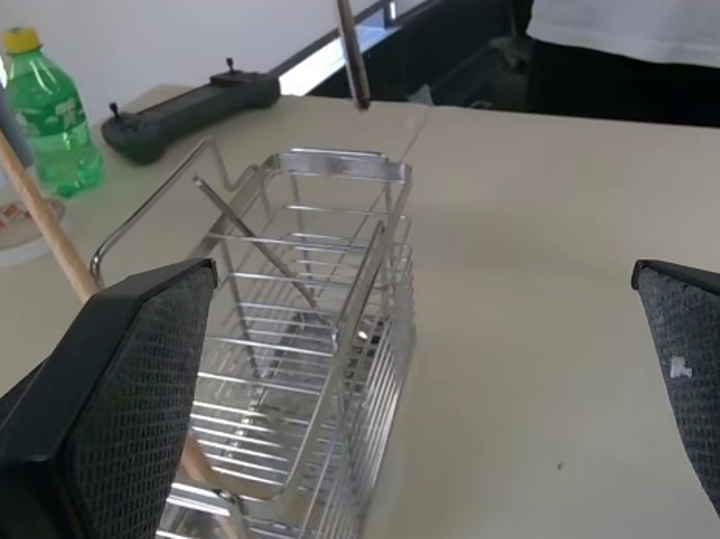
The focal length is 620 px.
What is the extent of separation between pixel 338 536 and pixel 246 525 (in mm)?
100

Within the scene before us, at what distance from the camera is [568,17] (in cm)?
73.8

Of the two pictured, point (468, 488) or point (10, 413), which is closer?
point (10, 413)

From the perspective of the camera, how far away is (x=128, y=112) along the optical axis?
685 millimetres

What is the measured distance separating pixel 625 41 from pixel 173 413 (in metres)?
0.782

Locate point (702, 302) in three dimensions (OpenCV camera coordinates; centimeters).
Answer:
(4.6, 0.4, 8.2)

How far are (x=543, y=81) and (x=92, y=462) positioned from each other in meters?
0.859

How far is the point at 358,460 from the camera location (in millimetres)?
297

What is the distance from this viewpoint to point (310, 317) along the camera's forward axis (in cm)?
38.8

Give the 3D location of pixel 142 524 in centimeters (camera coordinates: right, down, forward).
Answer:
(-2.5, 3.0, 7.3)

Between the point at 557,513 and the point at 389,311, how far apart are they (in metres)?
0.131

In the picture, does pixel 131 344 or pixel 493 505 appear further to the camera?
pixel 493 505

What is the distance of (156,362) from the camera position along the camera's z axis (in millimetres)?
78

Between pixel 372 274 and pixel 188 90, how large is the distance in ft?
1.929

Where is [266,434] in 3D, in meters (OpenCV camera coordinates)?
(-0.053, 0.093, 0.355)

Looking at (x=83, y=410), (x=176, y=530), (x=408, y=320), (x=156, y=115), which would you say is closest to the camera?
(x=83, y=410)

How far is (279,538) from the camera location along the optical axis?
262 millimetres

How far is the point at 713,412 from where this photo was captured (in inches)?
3.20

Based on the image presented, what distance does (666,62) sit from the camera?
28.91 inches

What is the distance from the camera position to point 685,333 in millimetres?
88

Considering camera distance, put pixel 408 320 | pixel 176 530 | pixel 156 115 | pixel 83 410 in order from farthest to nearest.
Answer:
pixel 156 115 > pixel 408 320 > pixel 176 530 > pixel 83 410

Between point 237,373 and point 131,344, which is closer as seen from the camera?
point 131,344

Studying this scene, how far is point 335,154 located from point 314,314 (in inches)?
4.27
